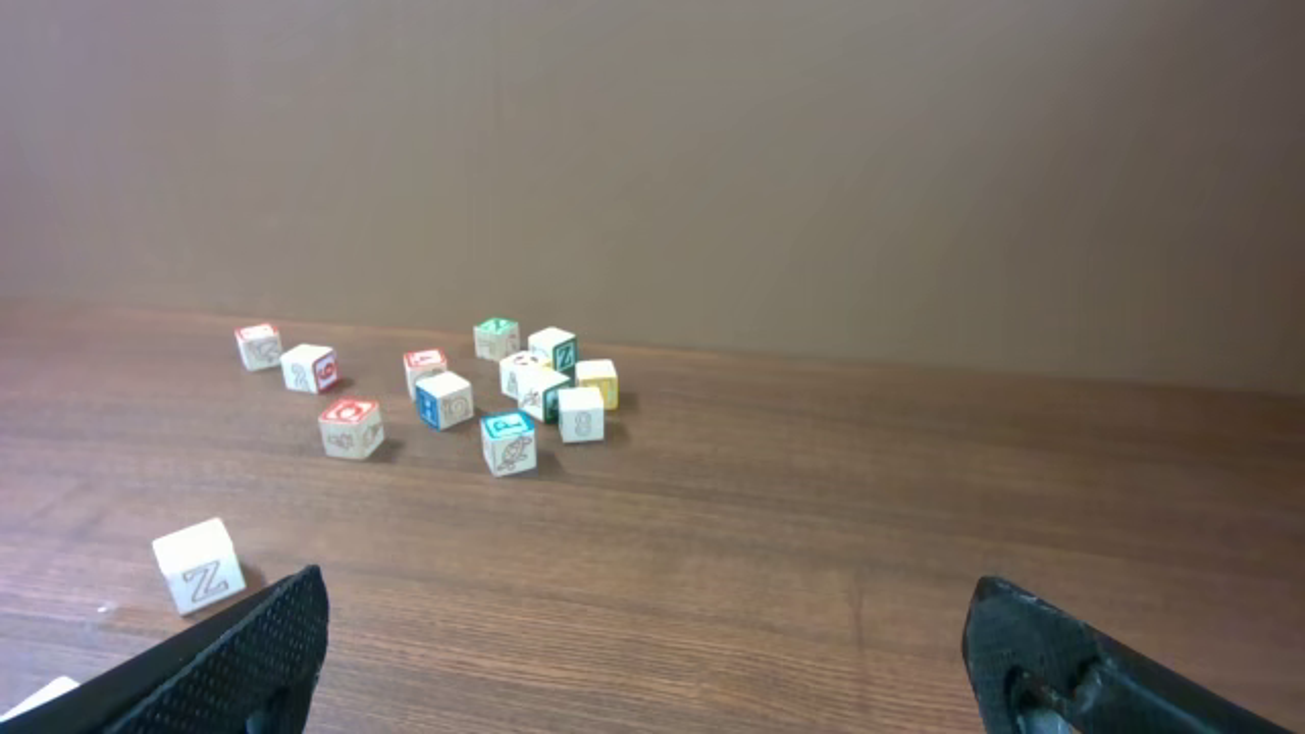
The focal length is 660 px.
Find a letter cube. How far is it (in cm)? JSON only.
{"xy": [504, 429], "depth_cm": 43.1}
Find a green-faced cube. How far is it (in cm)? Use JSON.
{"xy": [496, 335], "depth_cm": 58.9}
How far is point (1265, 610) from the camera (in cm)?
34.8
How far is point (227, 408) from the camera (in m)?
0.500
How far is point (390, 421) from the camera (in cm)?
49.1
